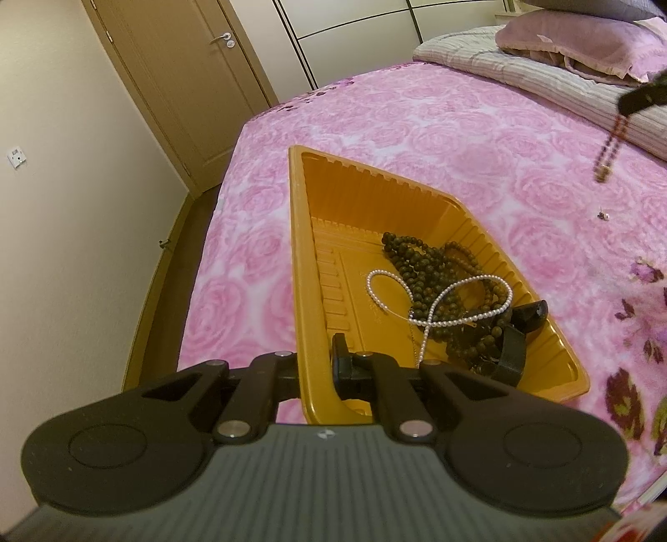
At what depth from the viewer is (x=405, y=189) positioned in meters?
0.312

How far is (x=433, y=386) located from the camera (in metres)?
0.079

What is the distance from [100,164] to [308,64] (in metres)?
1.451

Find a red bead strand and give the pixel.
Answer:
(611, 142)

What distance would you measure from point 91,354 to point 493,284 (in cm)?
128.1

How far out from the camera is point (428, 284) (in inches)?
10.12

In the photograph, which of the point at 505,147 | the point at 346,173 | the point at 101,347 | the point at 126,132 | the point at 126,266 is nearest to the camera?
the point at 346,173

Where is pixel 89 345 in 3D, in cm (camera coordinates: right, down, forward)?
(-91.4, 31.3, 91.1)

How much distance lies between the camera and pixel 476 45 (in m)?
0.726

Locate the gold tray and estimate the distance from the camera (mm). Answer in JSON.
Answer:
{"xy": [300, 250], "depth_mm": 158}

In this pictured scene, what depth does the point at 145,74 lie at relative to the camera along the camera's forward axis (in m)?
1.538

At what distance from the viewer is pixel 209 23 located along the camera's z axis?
56.53 inches

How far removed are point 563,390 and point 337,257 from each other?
0.202 m

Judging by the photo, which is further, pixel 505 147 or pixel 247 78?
pixel 247 78

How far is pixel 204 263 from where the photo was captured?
45.9cm

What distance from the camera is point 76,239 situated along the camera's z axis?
0.994m

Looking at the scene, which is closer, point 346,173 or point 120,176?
point 346,173

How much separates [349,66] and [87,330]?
2.146 m

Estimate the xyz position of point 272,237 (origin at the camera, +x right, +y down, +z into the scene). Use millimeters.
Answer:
(-77, -39, 445)
